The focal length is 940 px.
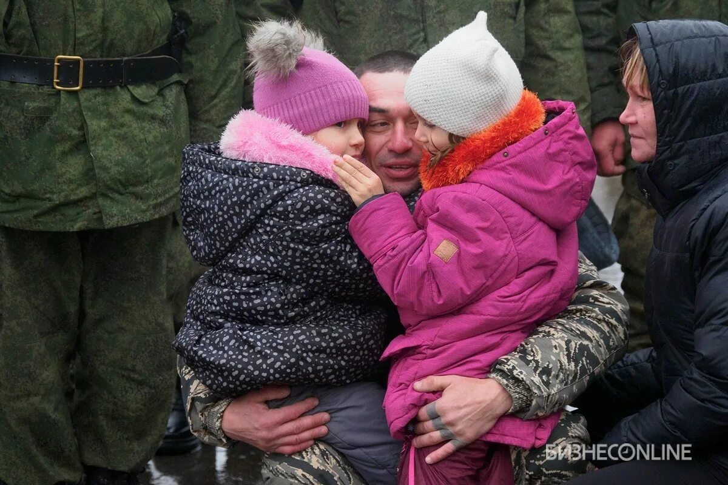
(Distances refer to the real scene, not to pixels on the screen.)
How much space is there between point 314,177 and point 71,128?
3.95ft

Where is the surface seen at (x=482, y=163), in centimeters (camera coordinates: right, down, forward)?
(29, -19, 227)

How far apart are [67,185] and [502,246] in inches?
65.8

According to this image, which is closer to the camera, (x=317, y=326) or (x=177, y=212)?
(x=317, y=326)

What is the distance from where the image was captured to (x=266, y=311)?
236cm

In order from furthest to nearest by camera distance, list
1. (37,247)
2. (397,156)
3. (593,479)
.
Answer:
(37,247)
(397,156)
(593,479)

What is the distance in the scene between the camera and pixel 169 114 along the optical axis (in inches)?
134

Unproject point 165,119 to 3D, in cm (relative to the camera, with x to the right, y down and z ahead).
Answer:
(-71, -44, 339)

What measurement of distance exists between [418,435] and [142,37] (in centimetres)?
179

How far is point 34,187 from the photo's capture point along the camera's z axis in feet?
10.3

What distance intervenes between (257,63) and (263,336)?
2.39 feet

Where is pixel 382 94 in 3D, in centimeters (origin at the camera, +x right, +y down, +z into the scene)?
(5, -44, 279)

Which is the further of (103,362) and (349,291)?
(103,362)

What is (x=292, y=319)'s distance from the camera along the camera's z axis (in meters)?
2.38

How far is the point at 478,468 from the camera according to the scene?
91.7 inches

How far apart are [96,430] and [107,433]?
0.16ft

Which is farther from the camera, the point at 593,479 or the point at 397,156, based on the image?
the point at 397,156

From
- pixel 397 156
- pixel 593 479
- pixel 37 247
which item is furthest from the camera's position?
pixel 37 247

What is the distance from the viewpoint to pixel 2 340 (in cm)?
327

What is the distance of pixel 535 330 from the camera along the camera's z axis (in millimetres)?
2385

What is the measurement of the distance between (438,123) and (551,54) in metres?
1.87

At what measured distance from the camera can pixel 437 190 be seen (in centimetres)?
229

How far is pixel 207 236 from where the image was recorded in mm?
2439
